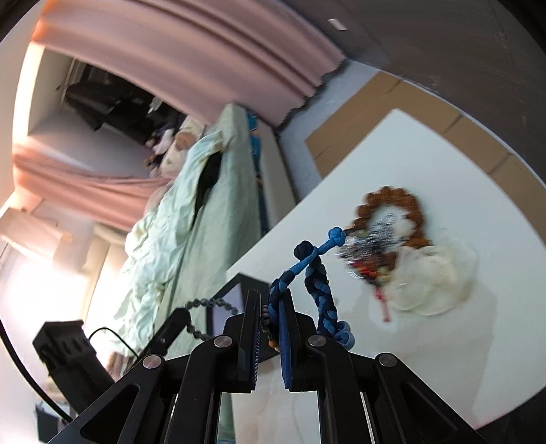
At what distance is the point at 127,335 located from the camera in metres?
0.95

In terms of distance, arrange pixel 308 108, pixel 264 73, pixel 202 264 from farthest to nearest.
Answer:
pixel 308 108, pixel 264 73, pixel 202 264

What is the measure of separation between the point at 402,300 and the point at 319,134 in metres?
1.21

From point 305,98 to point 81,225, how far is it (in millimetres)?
2555

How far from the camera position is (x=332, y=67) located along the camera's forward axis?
1.29 metres

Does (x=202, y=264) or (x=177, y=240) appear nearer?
(x=202, y=264)

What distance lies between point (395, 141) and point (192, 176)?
2.475 feet

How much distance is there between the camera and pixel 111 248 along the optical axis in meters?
2.05

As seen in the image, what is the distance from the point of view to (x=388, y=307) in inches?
7.27

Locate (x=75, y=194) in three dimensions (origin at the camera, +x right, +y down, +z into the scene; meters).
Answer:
(-1.963, -0.321, 1.666)

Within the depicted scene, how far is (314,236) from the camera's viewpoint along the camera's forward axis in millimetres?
307

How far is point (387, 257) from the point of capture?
0.19 metres

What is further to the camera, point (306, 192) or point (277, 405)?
point (306, 192)

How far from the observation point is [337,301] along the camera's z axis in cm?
23.4

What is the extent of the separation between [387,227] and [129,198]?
7.377 ft

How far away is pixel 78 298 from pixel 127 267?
0.94 metres

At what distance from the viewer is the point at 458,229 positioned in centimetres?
15.5

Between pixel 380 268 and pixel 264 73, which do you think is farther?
pixel 264 73

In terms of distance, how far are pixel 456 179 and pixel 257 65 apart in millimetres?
1455

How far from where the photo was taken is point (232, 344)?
7.1cm

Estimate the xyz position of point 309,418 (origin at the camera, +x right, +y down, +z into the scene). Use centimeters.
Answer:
(4.1, 21.0, 17.9)

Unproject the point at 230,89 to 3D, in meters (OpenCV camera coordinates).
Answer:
(-0.279, -0.907, 1.364)

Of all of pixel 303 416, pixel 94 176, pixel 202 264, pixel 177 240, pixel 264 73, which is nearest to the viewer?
pixel 303 416
